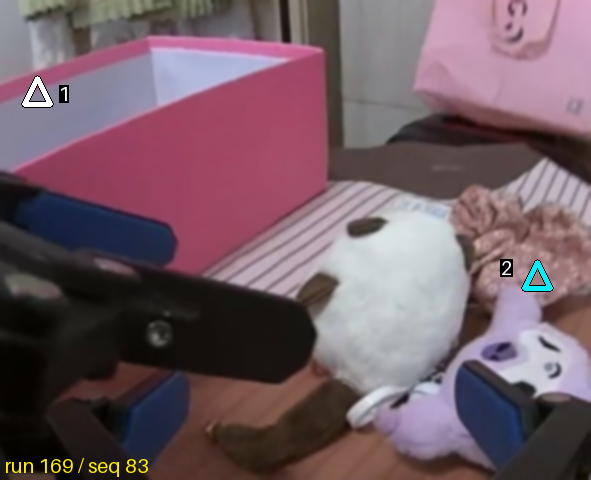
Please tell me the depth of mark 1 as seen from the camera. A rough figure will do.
39 centimetres
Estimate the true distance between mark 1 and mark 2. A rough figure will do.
39 centimetres
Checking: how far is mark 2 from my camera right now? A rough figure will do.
25 centimetres
